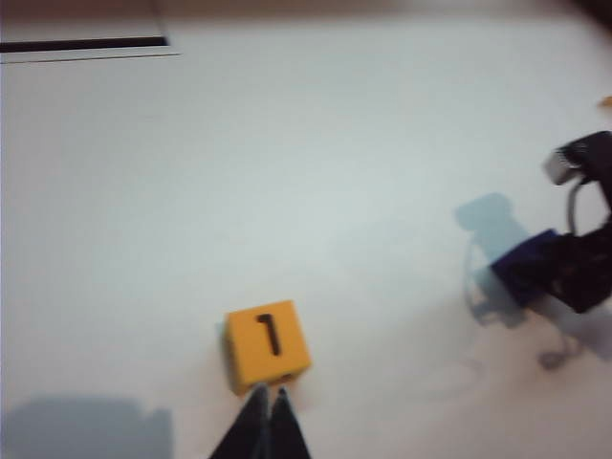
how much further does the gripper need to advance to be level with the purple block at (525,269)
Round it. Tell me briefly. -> Estimated 29cm.
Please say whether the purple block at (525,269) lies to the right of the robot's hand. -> Yes.
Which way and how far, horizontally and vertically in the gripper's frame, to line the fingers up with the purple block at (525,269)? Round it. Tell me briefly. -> The gripper should go 21cm right and 16cm down.
